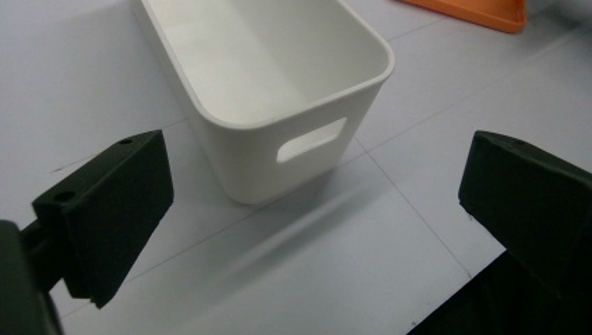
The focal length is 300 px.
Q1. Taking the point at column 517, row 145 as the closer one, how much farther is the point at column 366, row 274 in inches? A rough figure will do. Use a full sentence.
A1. In this image, the point at column 366, row 274 is behind the point at column 517, row 145 by roughly 4 inches.

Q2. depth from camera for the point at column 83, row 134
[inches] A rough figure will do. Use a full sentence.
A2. Seen from the camera, the point at column 83, row 134 lies at a depth of 8 inches.

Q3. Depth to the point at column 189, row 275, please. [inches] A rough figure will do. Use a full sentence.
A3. Looking through the camera, the point at column 189, row 275 is about 7 inches away.

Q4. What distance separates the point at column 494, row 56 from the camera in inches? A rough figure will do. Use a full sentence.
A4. The distance between the lens and the point at column 494, row 56 is 12 inches.

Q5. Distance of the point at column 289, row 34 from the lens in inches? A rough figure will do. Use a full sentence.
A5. Along the camera's viewing axis, the point at column 289, row 34 is 9 inches out.

